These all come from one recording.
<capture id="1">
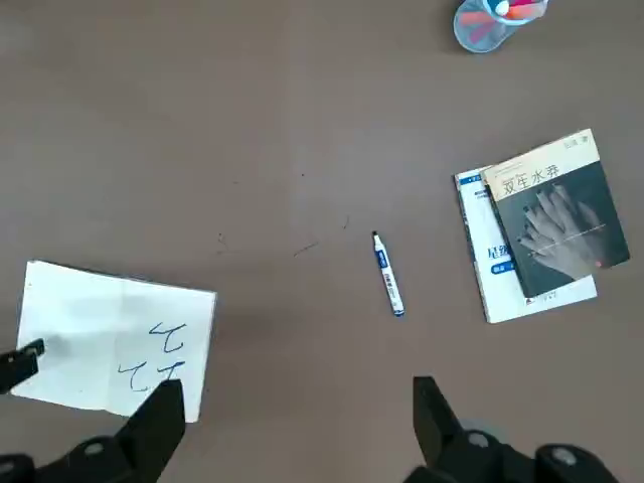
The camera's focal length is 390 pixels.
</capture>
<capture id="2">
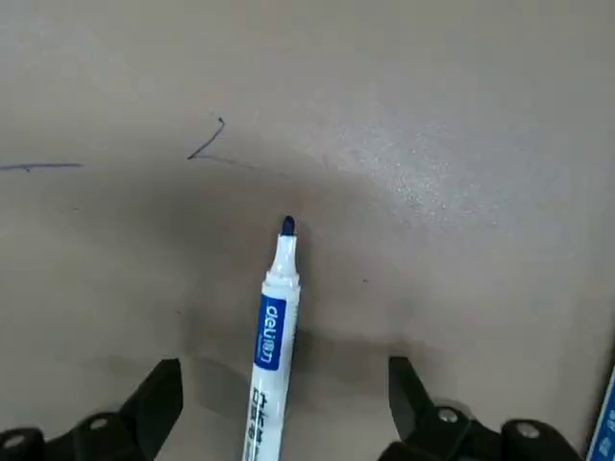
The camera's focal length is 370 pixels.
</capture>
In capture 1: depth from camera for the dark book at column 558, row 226 The depth is 22.7 inches.
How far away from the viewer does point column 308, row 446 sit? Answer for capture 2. Maybe 6.2 inches.
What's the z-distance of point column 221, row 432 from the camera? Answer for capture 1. 24.5 inches, roughly.
